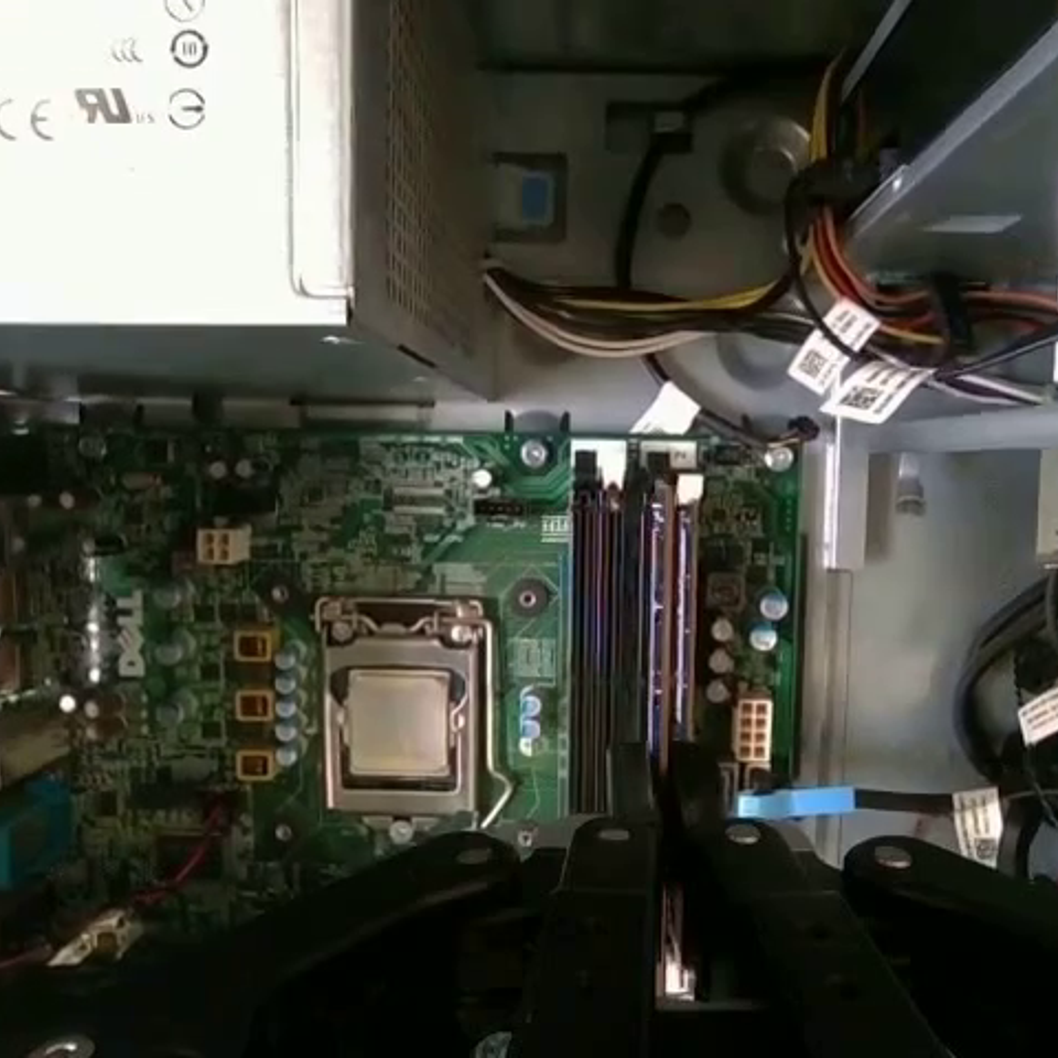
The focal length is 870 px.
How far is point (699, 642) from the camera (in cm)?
25.6
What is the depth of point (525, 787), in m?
0.268
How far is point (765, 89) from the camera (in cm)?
25.7
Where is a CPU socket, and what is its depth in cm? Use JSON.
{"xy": [408, 666], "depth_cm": 26.1}
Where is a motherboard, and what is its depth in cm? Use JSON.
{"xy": [340, 644], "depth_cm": 26.0}
